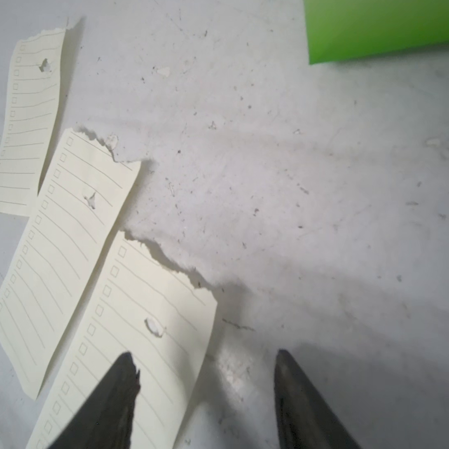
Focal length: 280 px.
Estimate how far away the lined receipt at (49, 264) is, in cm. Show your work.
Real size ~ 12.7 cm
Edges: (8, 356), (103, 146)
Apparent size = sqrt((103 - 8)**2 + (356 - 146)**2) = 230 px
Depth = focal length * real size / apparent size = 280 * 12.7 / 230 = 15.5 cm
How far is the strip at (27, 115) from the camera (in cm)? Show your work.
Real size ~ 13.3 cm
Edges: (9, 213), (44, 31)
Apparent size = sqrt((44 - 9)**2 + (213 - 31)**2) = 185 px
Depth = focal length * real size / apparent size = 280 * 13.3 / 185 = 20.1 cm
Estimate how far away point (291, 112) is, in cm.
11.1
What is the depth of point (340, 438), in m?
0.060
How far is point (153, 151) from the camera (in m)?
0.140
